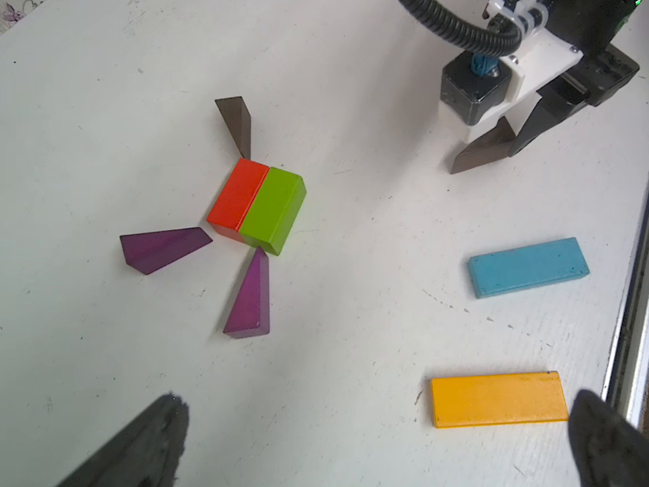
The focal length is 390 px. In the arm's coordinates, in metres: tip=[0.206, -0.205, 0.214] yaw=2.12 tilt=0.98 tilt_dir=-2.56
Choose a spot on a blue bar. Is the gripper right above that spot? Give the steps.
Blue bar: at (546, 263)
Where the gripper would land: (390, 419)
Gap right in the image ≈ 0.125 m
Gap up in the image ≈ 0.101 m
Image right, in the arm's axes = (cos(yaw), sin(yaw)) = (cos(2.12), sin(2.12)) = (-0.522, 0.853)
Image up, in the arm's axes = (-sin(yaw), cos(yaw)) = (-0.853, -0.522)
Move = gap right * image right + gap up * image up = 0.125 * (-0.522, 0.853) + 0.101 * (-0.853, -0.522) = (-0.151, 0.054) m
Goal = tip + move = (0.206, -0.205) + (-0.151, 0.054) = (0.055, -0.151) m
Distance to move = sqrt((-0.151)^2 + 0.054^2) = 0.160 m
Lined up (within 0.02 m)? 0.160 >= 0.02, so no
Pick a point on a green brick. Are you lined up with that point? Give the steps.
Green brick: at (267, 225)
Where the gripper would land: (390, 419)
Gap right in the image ≈ -0.096 m
Gap up in the image ≈ 0.127 m
Image right, in the arm's axes = (cos(yaw), sin(yaw)) = (cos(2.12), sin(2.12)) = (-0.522, 0.853)
Image up, in the arm's axes = (-sin(yaw), cos(yaw)) = (-0.853, -0.522)
Move = gap right * image right + gap up * image up = -0.096 * (-0.522, 0.853) + 0.127 * (-0.853, -0.522) = (-0.058, -0.148) m
Goal = tip + move = (0.206, -0.205) + (-0.058, -0.148) = (0.148, -0.353) m
Distance to move = sqrt((-0.058)^2 + (-0.148)^2) = 0.159 m
Lined up (within 0.02 m)? 0.159 >= 0.02, so no
